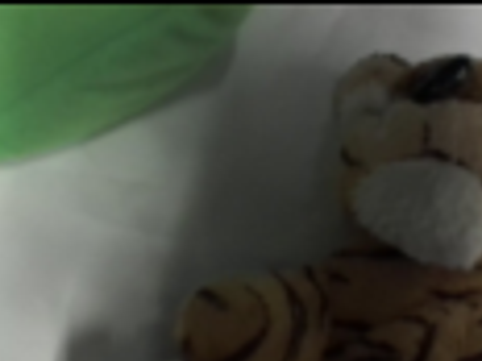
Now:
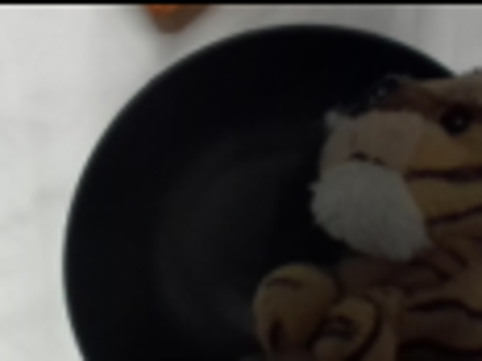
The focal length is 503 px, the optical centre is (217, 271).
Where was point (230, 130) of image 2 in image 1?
out of view
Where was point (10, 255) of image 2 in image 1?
out of view
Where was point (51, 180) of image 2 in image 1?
out of view
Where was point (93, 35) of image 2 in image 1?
out of view
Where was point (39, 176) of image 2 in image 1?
out of view
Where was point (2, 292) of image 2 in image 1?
out of view
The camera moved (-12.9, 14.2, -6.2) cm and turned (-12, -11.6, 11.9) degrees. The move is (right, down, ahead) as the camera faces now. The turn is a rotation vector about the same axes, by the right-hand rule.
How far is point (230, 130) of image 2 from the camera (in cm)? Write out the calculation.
Same point in image 1: out of view, so can't triangulate
Depth ≈ 21.6 cm
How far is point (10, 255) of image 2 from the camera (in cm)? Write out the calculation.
Same point in image 1: out of view, so can't triangulate
Depth ≈ 24.7 cm
